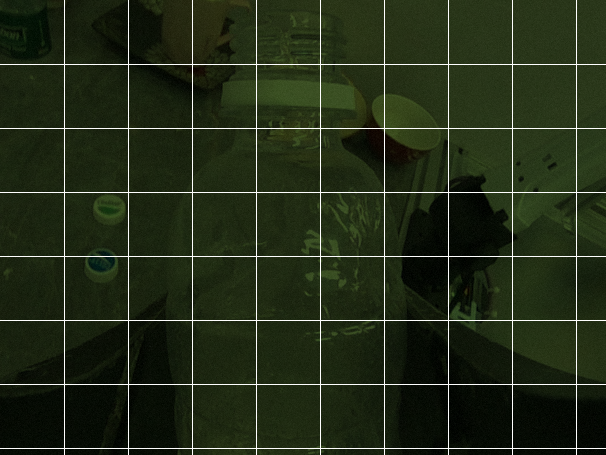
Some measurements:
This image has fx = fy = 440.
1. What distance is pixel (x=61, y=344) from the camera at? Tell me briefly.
That's 0.376 m.
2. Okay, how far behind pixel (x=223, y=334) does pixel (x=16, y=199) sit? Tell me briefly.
Estimated 0.349 m.
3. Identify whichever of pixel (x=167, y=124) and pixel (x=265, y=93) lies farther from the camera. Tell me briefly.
It's pixel (x=167, y=124).
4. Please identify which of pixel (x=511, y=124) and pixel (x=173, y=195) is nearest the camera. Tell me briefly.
The nearer one is pixel (x=173, y=195).
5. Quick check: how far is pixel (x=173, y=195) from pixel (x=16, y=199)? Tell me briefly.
It's about 0.157 m.
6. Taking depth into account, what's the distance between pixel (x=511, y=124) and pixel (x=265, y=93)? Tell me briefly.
Looks like 0.749 m.
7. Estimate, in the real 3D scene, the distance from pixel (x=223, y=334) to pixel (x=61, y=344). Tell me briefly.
I get 0.358 m.
